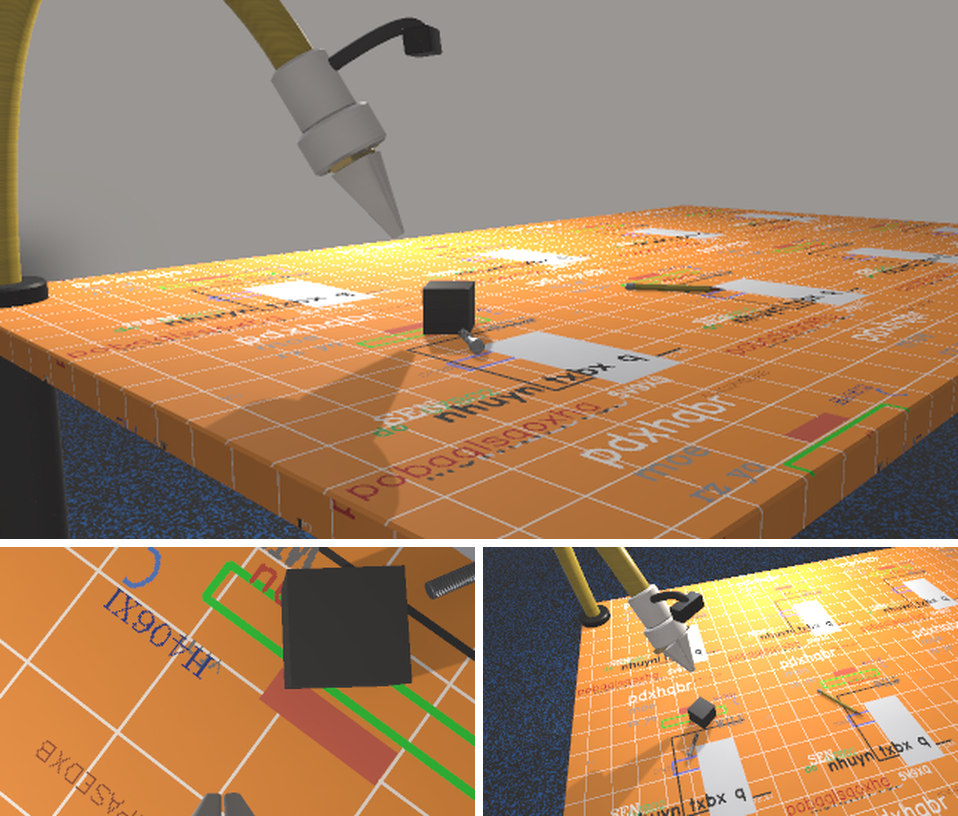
[request] What's the camera-distance offset of the point at (312,764) beyond the cube near (346,627)? Reply in plain English.
[reply] Looks like 4.0cm.
[request] What depth would a depth sensor at the camera report for the point at (123,574)? Reply in plain English.
[reply] Looks like 24.6cm.
[request] Estimate the real-world distance between the point at (336,696) and the point at (447,579). Reply in plain English.
[reply] They're about 6.5cm apart.
[request] What's the distance from my viewpoint to the point at (244,782)? Reply in plain English.
[reply] It's about 24.2cm away.
[request] Estimate the real-world distance between the point at (34,791) and the cube near (346,627). Reply in plain English.
[reply] The distance is about 14.4cm.
[request] How far away does the point at (34,791) sit from the point where this was shot? Reply in plain English.
[reply] Estimated at 24.3cm.
[request] Given 60cm, is the point at (71,772) nearer the camera than that? (yes/no)
[reply] yes
[request] What depth would a depth sensor at the camera report for the point at (447,579)? Reply in plain English.
[reply] Around 23.3cm.
